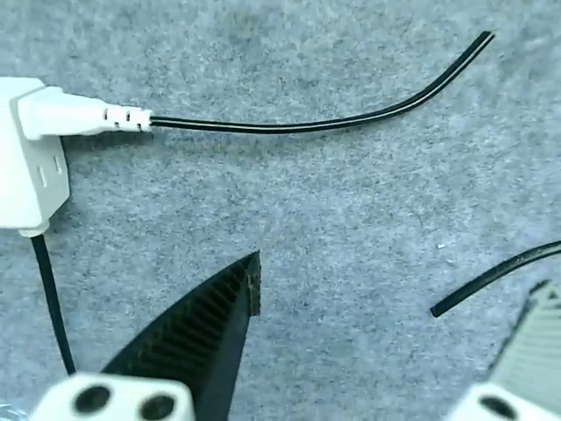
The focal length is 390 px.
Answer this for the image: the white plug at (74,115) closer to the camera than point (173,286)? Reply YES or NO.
YES
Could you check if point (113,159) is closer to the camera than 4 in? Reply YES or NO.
NO
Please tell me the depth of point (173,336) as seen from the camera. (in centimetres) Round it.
9 cm
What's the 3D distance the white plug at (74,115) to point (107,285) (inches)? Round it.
4 in
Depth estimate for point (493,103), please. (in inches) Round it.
6 in
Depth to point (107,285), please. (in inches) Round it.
8 in
